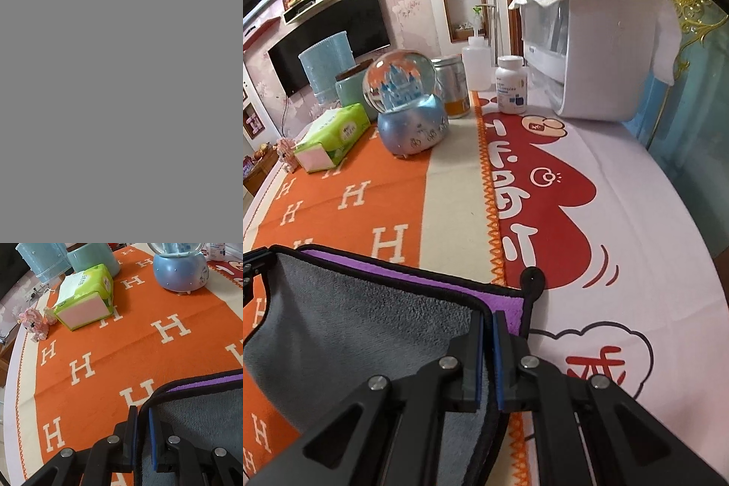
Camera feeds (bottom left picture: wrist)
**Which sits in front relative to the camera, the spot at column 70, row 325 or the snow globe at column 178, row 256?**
snow globe at column 178, row 256

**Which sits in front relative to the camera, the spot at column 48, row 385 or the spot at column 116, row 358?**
spot at column 116, row 358

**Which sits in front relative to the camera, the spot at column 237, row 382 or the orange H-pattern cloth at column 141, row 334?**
spot at column 237, row 382

